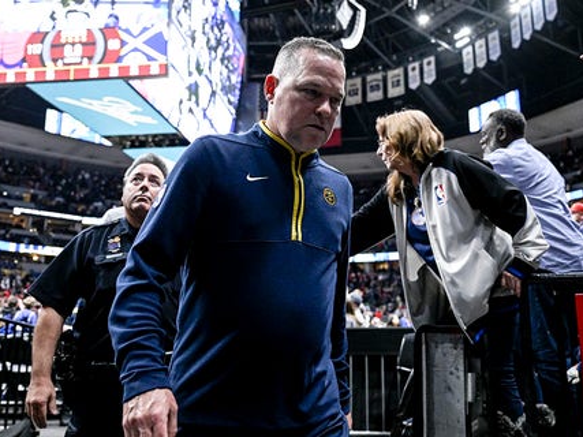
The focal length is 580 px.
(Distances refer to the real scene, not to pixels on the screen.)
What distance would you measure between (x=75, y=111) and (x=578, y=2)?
15.6 m

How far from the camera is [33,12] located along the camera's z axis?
9028 mm

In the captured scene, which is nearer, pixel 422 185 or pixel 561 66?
pixel 422 185

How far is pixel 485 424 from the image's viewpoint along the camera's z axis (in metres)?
2.33

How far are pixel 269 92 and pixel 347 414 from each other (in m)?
1.01

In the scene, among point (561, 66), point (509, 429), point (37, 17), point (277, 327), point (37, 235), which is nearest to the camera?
point (277, 327)

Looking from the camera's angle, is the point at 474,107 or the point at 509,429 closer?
the point at 509,429

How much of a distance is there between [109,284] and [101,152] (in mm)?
28570

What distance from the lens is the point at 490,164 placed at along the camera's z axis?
9.38 feet

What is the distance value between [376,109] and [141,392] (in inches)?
1093

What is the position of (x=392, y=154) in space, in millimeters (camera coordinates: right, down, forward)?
(478, -300, 2701)

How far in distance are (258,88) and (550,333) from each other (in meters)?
13.1

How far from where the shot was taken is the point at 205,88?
10.0m

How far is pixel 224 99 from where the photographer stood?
1105 centimetres

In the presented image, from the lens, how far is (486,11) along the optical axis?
18.3 metres

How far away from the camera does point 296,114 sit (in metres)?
1.59

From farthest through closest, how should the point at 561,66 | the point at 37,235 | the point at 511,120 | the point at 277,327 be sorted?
the point at 37,235 > the point at 561,66 > the point at 511,120 > the point at 277,327

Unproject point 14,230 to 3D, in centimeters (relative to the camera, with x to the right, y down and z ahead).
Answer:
(-1311, 55, 2821)

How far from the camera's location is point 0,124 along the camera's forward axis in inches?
991

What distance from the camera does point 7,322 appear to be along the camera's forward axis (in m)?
5.99

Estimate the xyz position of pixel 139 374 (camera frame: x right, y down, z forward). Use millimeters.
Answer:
(-312, 323, 1213)

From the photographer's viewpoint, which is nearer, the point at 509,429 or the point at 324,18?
the point at 509,429

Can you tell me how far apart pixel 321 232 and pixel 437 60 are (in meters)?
21.9
